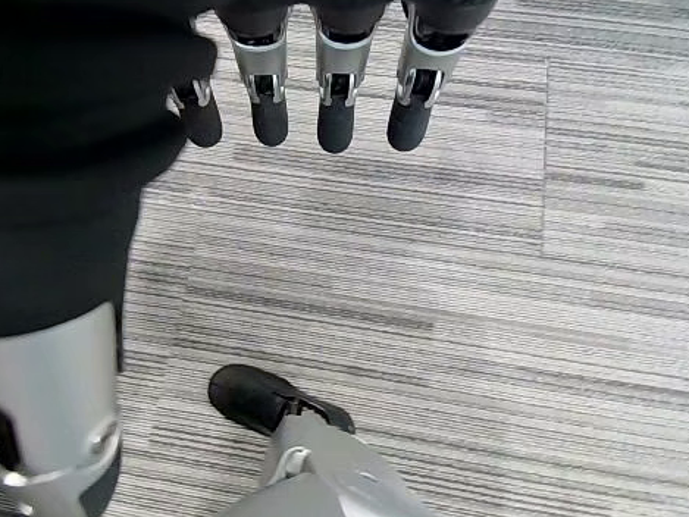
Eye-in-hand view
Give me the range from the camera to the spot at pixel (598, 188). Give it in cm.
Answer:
approximately 64.1 cm
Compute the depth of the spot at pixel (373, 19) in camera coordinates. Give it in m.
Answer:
approximately 0.116 m
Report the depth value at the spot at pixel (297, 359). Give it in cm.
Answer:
approximately 57.1 cm
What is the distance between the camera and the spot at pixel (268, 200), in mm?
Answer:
approximately 628 mm
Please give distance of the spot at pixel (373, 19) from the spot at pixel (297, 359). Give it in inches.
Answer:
approximately 19.5 in
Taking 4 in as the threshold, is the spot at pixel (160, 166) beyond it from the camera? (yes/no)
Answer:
no
